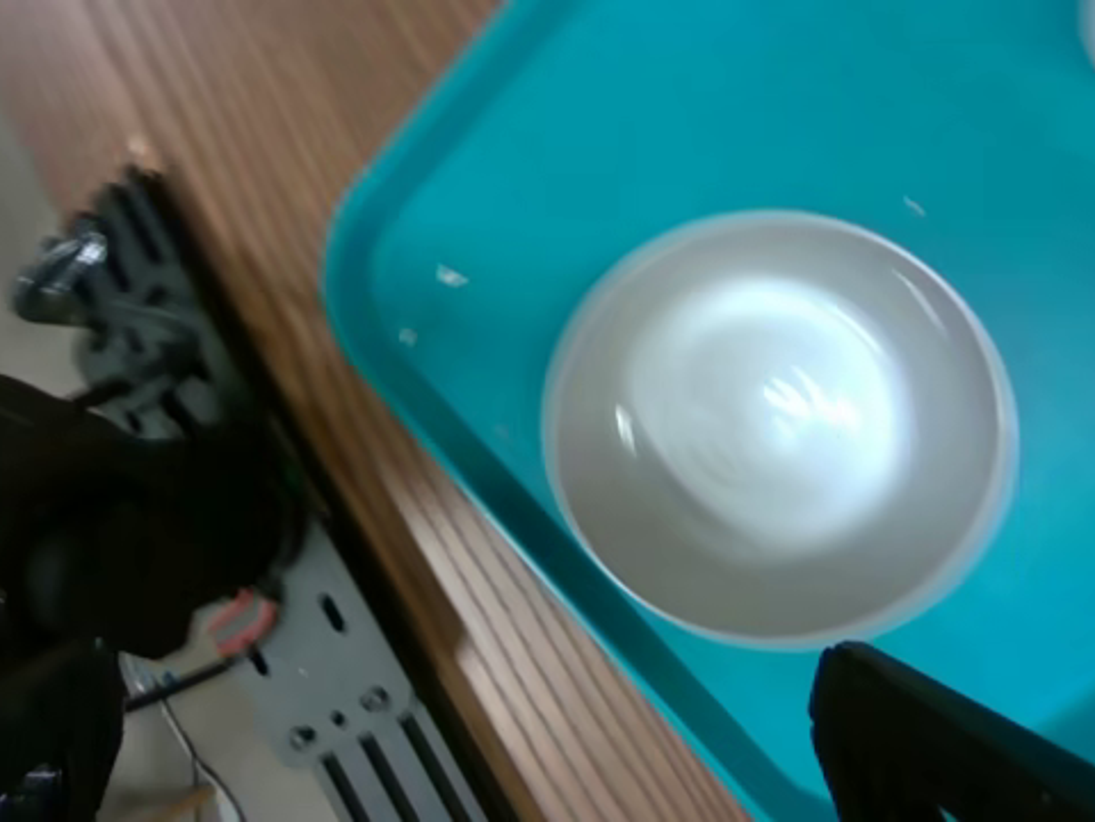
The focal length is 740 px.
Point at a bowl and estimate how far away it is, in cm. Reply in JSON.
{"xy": [779, 400], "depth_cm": 24.4}
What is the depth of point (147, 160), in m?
0.332
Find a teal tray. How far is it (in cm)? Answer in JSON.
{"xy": [899, 115], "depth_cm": 23.0}
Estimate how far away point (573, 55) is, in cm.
26.3
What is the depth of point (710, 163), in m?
0.249
